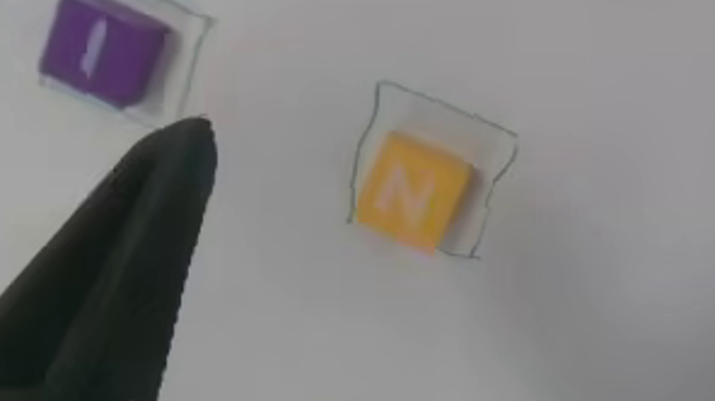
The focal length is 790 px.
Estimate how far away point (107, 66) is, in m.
0.248
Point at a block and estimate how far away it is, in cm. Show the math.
Position in the image: (416, 182)
Endpoints: (394, 235), (432, 147)
Apparent size = √((432 − 394)² + (235 − 147)²) = 96 px
Physical size ≈ 3.1 cm
Depth = focal length × physical size ÷ apparent size = 790 × 3.1 ÷ 96 = 25.5 cm
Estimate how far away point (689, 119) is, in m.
0.258
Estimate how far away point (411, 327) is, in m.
0.279
